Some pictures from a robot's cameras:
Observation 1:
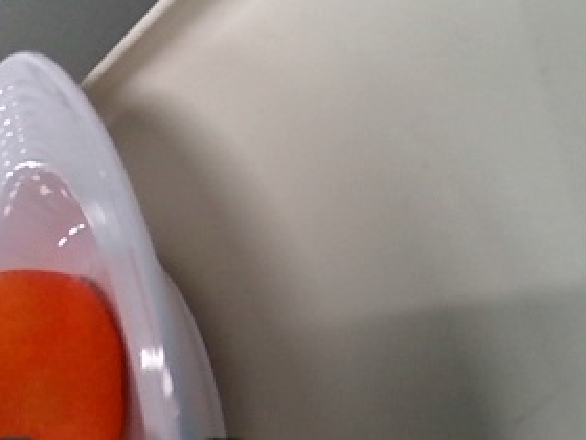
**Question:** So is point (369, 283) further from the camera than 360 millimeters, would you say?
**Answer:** no

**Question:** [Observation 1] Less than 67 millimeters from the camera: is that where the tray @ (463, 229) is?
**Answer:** no

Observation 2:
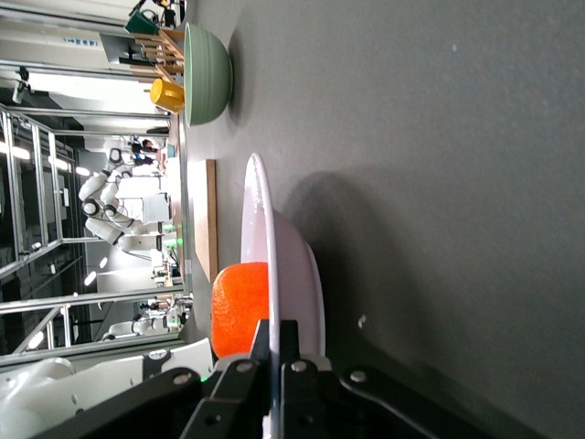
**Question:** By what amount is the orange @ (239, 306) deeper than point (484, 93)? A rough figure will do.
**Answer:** 92 millimeters

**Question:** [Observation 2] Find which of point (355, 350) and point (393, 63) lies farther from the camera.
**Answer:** point (355, 350)

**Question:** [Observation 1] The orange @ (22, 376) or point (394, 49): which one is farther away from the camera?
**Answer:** the orange @ (22, 376)

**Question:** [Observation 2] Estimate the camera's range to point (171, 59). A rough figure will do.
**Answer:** 981 millimeters

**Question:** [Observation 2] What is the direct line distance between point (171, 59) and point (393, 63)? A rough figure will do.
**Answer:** 992 millimeters

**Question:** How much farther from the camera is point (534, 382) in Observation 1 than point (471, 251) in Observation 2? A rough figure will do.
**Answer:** 25 millimeters

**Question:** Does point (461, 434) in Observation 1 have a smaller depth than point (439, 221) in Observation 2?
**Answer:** no

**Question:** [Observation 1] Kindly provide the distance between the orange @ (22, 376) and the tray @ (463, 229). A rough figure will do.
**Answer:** 121 millimeters

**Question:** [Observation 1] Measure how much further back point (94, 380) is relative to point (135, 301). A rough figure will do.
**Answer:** 43 millimeters

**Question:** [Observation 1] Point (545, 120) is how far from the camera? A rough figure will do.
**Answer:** 136 millimeters

